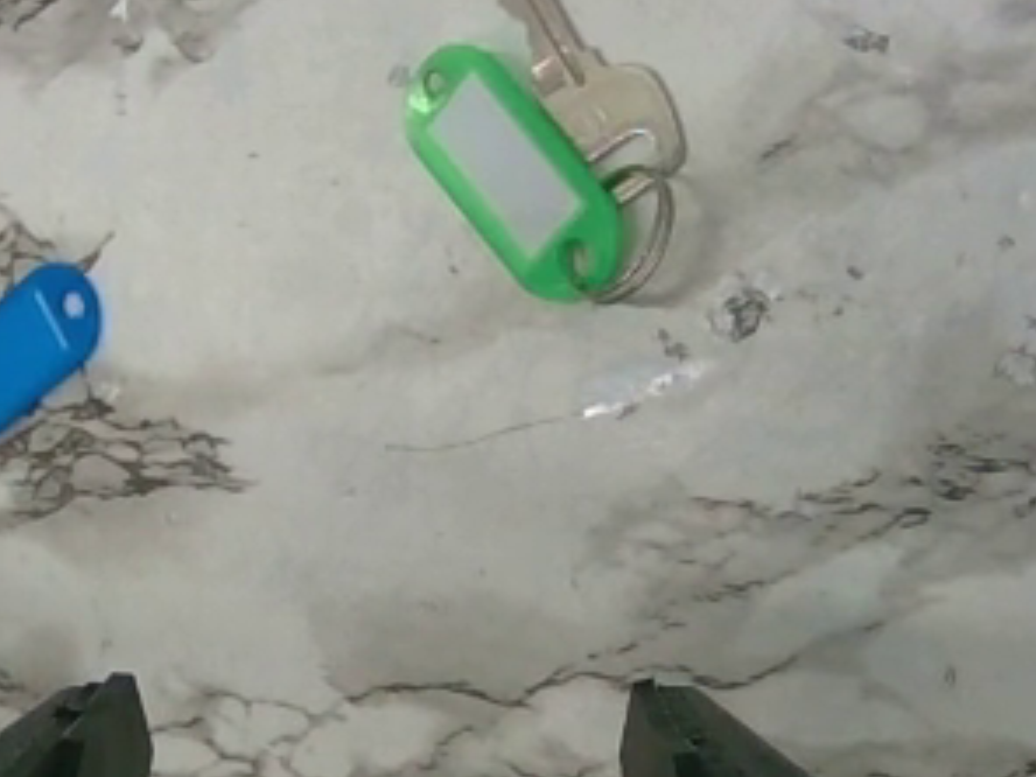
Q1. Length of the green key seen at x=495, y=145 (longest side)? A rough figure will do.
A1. 5 cm

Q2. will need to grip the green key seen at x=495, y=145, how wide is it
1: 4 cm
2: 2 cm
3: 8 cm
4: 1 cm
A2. 2

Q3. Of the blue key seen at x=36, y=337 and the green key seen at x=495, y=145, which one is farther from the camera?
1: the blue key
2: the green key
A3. 1

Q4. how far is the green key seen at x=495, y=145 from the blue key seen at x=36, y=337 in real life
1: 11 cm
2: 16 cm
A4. 1

